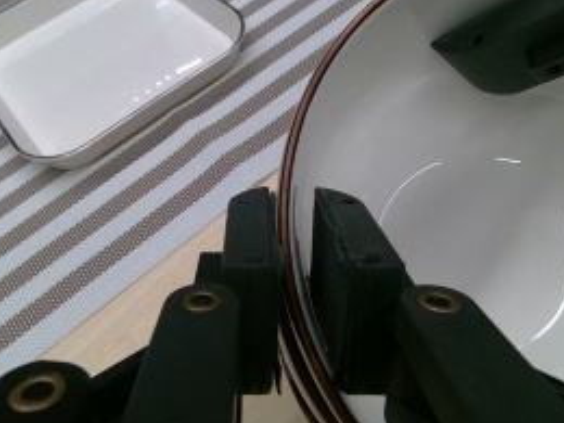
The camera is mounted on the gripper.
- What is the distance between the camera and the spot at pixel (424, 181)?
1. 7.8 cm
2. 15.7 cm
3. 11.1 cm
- 2
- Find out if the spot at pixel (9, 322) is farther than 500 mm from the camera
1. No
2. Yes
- 1
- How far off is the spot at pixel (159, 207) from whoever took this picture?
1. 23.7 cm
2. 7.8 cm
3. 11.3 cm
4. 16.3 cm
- 1
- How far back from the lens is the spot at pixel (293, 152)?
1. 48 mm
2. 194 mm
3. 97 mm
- 3
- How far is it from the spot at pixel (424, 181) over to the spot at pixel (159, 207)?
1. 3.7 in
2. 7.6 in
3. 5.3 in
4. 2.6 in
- 3
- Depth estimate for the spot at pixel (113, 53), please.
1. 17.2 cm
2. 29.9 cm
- 2
